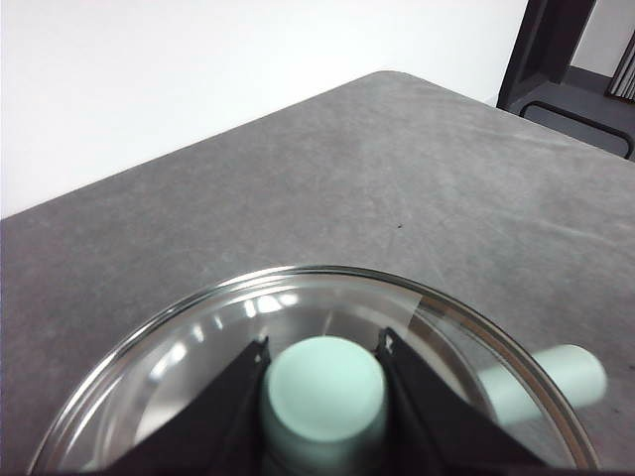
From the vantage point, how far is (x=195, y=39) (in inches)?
20.78

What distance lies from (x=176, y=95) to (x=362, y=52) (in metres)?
0.37

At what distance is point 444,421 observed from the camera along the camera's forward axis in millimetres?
77

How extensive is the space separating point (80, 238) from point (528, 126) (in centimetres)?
64.6

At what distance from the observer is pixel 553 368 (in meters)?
0.23

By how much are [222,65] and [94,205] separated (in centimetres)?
23.4

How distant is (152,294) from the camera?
403 millimetres

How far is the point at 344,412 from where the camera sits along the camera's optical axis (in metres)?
0.09

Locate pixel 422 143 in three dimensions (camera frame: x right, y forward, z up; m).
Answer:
(0.140, 0.650, 0.137)

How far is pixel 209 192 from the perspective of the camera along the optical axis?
1.711 feet

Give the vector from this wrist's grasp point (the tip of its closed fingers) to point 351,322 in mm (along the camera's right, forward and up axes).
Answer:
(10, 70, -7)

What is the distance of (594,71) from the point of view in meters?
2.97

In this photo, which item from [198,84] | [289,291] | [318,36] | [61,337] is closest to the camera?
[289,291]

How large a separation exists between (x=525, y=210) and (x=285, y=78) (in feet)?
1.25

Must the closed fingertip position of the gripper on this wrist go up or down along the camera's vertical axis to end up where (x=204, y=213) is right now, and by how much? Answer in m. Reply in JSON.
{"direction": "up", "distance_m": 0.057}

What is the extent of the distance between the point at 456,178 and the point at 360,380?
0.53 m

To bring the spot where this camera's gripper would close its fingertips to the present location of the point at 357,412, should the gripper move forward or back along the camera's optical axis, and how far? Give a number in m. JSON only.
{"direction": "back", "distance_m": 0.029}

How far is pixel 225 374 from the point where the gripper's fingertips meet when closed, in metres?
0.04

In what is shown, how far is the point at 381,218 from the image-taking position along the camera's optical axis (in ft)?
1.69

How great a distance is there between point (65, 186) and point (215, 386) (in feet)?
1.62

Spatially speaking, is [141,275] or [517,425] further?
[141,275]

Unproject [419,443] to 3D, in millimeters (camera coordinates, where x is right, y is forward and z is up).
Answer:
(16, 75, -34)

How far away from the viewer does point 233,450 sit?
0.08 m

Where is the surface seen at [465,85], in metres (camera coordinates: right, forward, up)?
(0.366, 1.178, 0.398)

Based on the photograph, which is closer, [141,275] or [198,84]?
[141,275]

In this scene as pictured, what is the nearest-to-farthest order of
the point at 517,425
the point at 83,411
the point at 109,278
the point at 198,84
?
the point at 83,411, the point at 517,425, the point at 109,278, the point at 198,84

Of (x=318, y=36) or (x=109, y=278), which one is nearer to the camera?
(x=109, y=278)
